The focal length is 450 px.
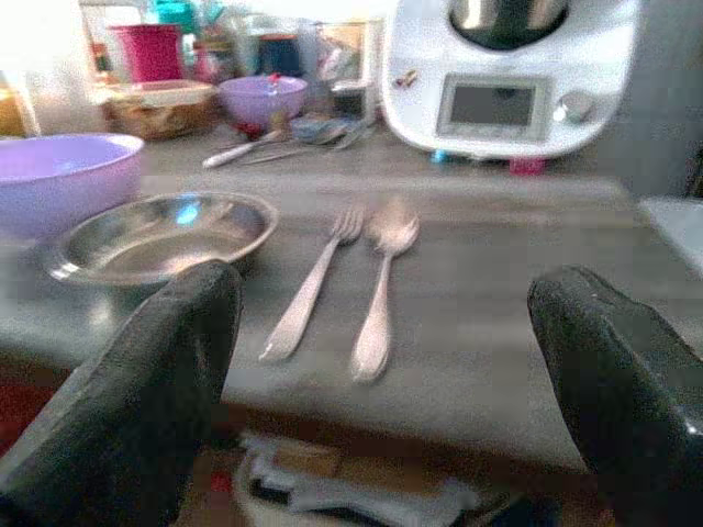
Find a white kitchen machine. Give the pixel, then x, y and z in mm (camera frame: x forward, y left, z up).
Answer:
(511, 71), at (517, -190, 219)

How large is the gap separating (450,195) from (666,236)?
180 mm

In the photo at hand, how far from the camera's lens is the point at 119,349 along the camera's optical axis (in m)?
0.06

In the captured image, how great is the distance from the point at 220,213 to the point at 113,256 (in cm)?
7.8

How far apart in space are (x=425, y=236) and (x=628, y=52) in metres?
0.35

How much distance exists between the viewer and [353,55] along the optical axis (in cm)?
73.0

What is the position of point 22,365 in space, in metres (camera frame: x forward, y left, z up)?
(0.251, 0.188, -0.062)

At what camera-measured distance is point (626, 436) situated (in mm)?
67

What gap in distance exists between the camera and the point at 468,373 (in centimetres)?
21.1

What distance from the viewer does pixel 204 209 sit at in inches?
13.27

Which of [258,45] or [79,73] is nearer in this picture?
[79,73]

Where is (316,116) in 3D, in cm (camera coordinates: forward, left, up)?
(72.6, 5.6, 23.1)

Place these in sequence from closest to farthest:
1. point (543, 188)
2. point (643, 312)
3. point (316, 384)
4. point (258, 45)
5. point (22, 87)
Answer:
point (643, 312), point (316, 384), point (543, 188), point (22, 87), point (258, 45)

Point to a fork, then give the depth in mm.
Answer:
[313, 286], 272 mm

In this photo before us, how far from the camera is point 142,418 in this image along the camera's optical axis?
59 millimetres

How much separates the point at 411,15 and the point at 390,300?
1.521 ft

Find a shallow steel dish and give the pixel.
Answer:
(166, 235)

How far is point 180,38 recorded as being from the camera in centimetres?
76.0

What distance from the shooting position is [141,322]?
0.07 meters

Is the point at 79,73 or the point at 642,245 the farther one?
the point at 79,73
